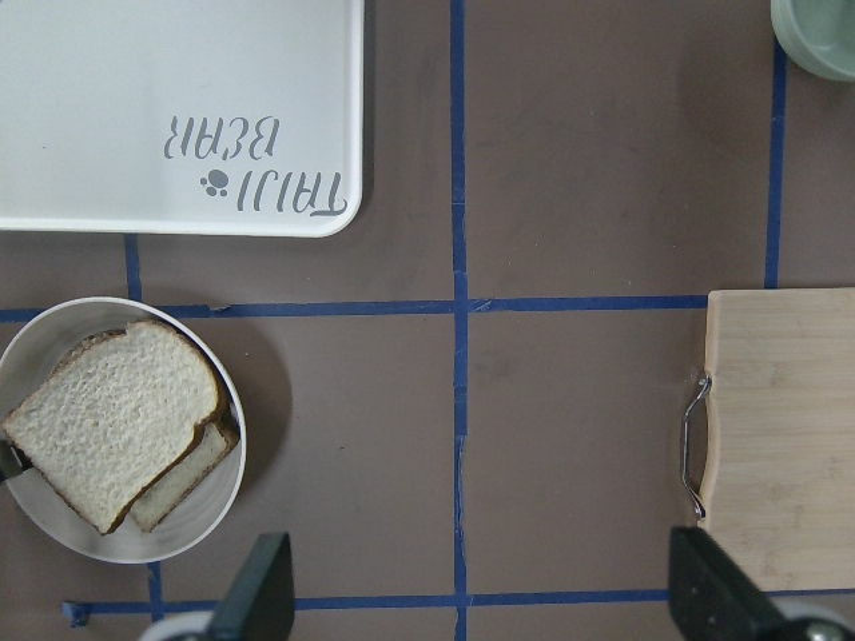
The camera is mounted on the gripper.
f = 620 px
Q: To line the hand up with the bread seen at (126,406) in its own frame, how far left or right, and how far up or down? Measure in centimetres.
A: 23 to the left / 3 down
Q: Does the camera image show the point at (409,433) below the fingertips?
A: no
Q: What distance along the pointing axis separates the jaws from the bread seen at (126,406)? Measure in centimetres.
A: 28
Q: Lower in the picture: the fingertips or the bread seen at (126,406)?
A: the fingertips
